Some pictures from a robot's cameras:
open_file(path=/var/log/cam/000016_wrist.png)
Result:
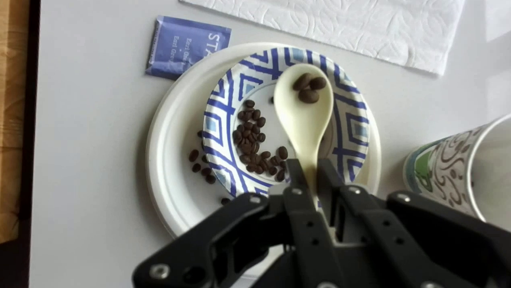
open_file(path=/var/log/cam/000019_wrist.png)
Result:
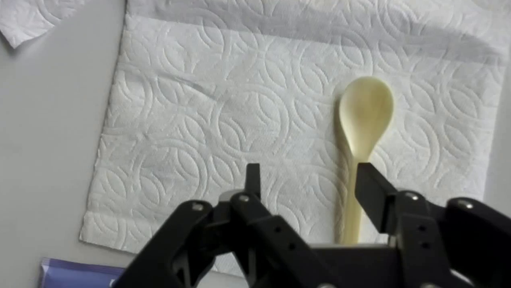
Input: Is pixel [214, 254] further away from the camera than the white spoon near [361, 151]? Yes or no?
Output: No.
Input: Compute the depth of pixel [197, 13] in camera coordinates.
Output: 22.1 centimeters.
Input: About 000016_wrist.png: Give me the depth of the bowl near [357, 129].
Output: 26.0 centimeters.
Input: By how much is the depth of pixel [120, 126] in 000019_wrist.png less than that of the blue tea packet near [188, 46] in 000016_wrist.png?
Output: 7.6 centimeters.
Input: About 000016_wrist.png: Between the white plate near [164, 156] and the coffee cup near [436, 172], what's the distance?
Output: 23.6 centimeters.
